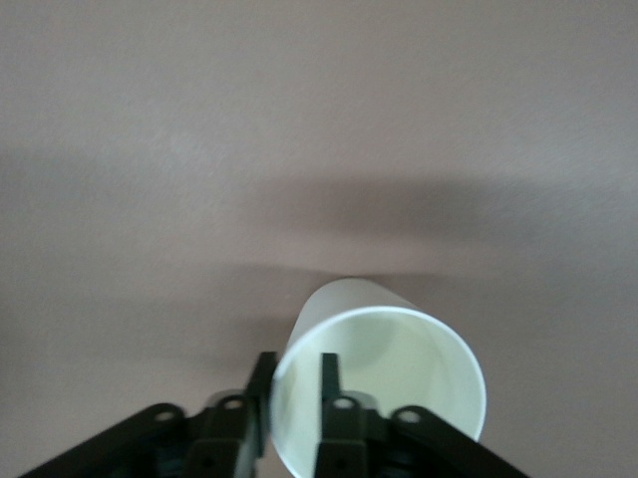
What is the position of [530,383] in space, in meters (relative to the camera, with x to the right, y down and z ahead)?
(0.122, 0.082, 0.223)

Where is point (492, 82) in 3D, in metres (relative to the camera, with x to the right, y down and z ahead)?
(0.087, -0.082, 0.195)

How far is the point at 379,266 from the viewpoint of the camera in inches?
8.28

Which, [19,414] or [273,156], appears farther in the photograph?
[19,414]

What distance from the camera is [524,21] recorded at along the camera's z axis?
19.0 centimetres

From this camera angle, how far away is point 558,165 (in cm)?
20.3

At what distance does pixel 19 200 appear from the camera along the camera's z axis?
20.2 centimetres

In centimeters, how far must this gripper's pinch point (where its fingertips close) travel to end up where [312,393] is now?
1.4

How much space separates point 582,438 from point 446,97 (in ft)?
0.709

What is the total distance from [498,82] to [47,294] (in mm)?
265

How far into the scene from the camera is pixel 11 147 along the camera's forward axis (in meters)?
0.197

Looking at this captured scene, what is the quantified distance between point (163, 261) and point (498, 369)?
7.81 inches

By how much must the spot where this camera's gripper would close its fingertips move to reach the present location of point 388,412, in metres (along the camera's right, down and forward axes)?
(0.041, 0.016, 0.013)

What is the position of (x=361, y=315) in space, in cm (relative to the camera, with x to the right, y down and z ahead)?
(2.1, 3.8, 20.4)

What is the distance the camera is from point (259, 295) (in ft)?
0.696

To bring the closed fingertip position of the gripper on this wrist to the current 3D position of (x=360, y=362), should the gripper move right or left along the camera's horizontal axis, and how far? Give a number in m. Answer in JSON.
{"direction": "right", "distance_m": 0.031}

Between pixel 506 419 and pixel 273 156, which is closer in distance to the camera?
pixel 273 156

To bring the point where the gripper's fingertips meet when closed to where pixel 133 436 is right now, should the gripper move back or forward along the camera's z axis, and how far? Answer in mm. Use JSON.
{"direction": "back", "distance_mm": 63}

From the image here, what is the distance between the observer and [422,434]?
0.102 metres

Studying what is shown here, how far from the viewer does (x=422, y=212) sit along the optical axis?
0.206 meters

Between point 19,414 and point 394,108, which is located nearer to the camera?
point 394,108

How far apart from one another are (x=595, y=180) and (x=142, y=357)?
0.875ft

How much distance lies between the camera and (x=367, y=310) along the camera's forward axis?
0.128 meters

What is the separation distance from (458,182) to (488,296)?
0.216 ft

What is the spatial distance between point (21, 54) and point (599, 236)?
314 millimetres
